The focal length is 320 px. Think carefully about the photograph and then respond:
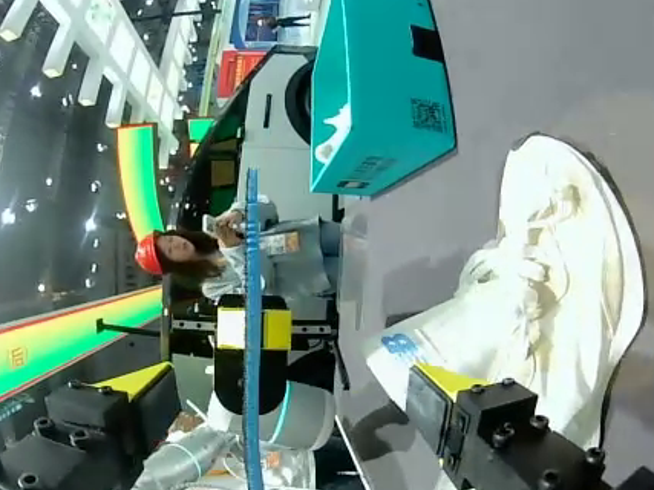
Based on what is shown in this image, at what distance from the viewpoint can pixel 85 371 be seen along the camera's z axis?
15.760ft

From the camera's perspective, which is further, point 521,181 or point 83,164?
point 83,164

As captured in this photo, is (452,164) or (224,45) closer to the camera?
(452,164)

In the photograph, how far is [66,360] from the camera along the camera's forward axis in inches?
167.91

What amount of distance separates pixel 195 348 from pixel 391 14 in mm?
2750

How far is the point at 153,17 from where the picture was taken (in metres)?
5.860

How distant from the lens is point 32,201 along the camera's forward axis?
3.754 metres

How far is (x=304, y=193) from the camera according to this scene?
2.658 meters

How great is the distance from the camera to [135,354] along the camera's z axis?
18.402 ft

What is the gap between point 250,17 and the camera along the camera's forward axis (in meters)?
6.140

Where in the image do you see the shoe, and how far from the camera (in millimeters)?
[555, 285], 150 millimeters

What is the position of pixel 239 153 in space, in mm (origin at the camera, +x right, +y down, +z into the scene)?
(-731, -783, 2626)

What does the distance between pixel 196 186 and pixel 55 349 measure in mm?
4609

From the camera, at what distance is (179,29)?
20.714 feet

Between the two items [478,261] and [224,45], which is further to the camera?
[224,45]

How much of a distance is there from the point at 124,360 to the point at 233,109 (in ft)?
18.853

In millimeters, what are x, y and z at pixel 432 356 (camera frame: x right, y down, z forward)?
(53, 54, 148)

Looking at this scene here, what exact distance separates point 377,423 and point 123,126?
749.0cm
